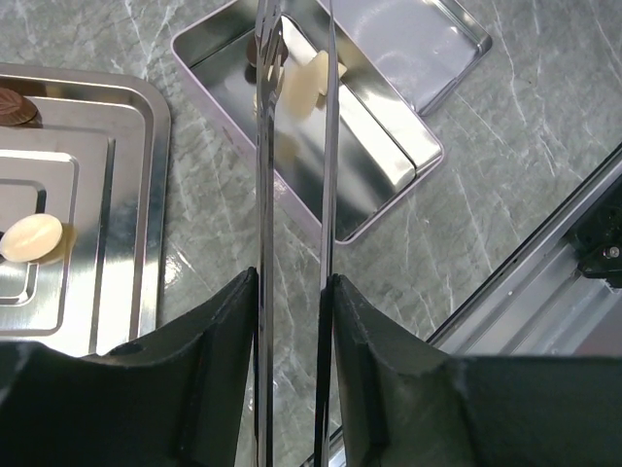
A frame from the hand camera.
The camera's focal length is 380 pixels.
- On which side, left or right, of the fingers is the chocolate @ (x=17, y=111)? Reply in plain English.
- Should be left.
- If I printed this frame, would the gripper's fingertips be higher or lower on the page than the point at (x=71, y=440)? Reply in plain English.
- In the frame, the gripper's fingertips appear higher than the point at (x=71, y=440).
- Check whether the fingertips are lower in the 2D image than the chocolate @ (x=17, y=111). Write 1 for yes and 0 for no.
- 1.
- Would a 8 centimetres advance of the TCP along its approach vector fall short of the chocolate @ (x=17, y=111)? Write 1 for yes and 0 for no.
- 1
